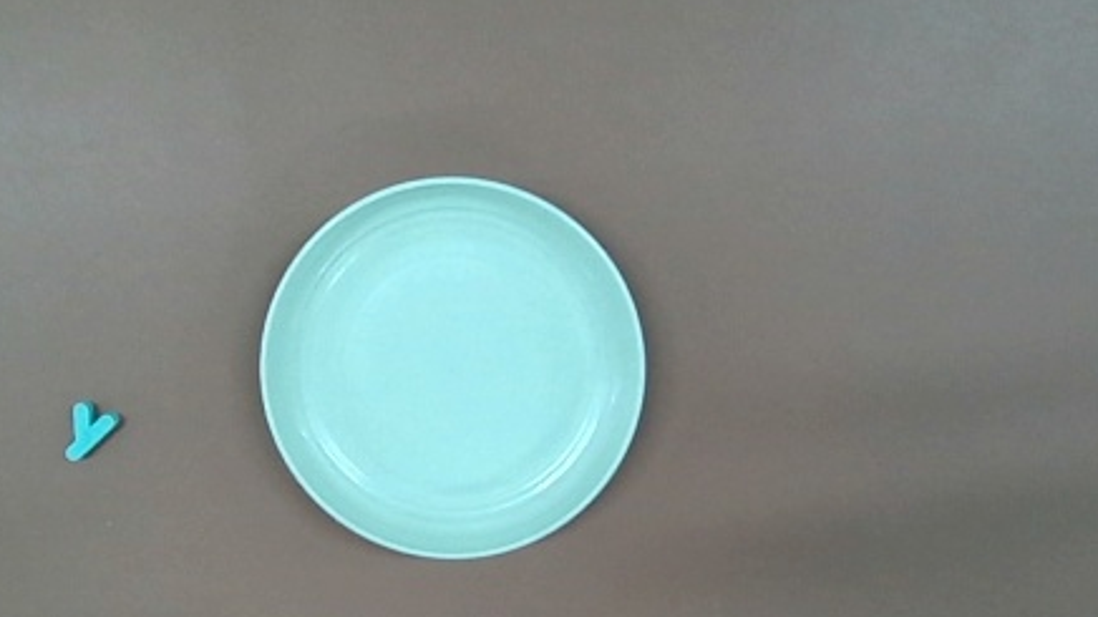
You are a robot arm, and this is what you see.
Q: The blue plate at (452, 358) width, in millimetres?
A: approx. 198 mm
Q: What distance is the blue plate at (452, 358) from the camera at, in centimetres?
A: approx. 52.3 cm
